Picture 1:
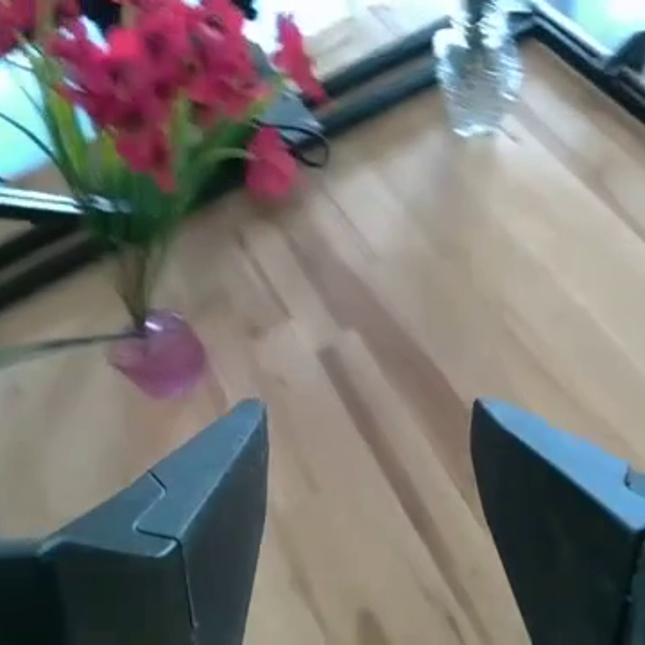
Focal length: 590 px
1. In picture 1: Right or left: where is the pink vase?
left
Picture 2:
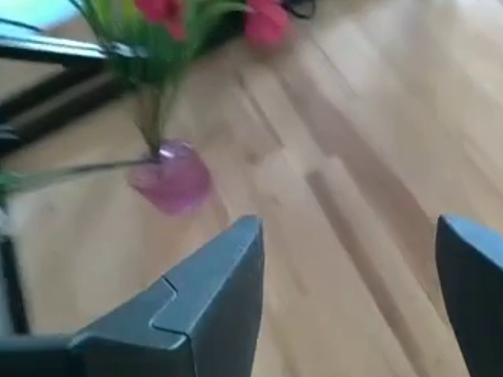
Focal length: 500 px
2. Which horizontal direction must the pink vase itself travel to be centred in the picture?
right
